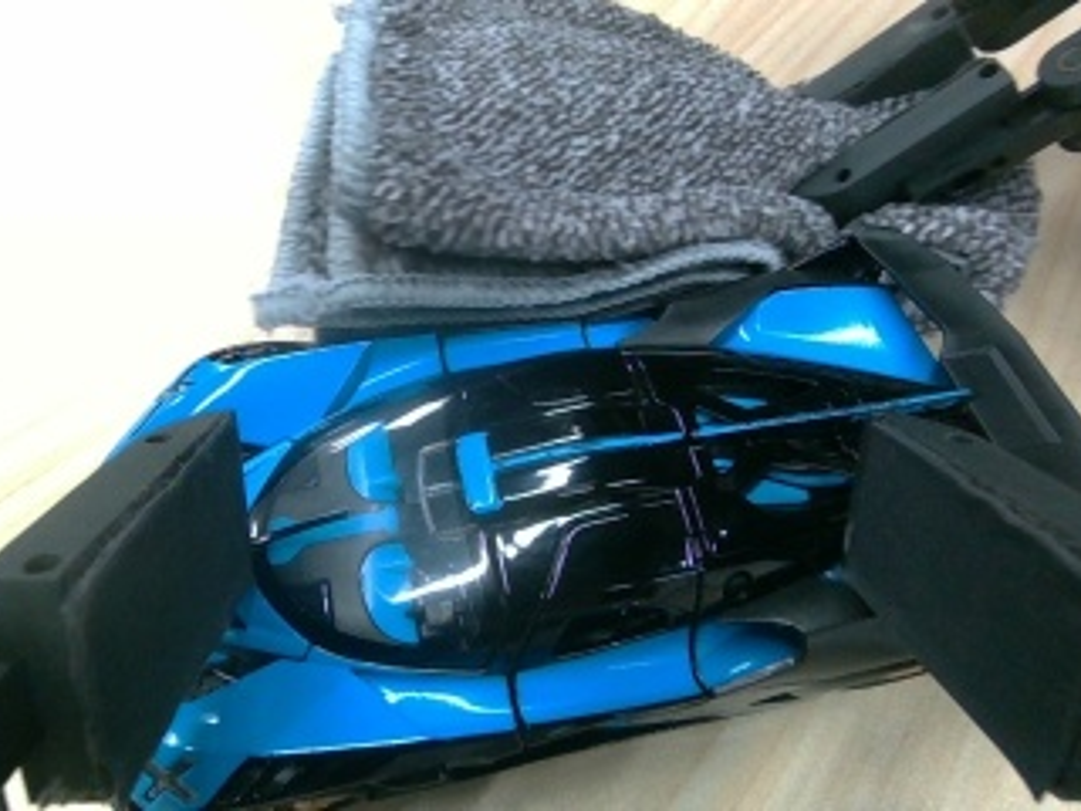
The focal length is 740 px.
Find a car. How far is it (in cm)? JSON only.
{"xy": [548, 495], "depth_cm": 9.4}
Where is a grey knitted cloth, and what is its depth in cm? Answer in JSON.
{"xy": [552, 160], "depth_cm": 12.4}
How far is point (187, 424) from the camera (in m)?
0.08
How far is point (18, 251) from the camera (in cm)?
15.8
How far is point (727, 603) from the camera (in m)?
0.10
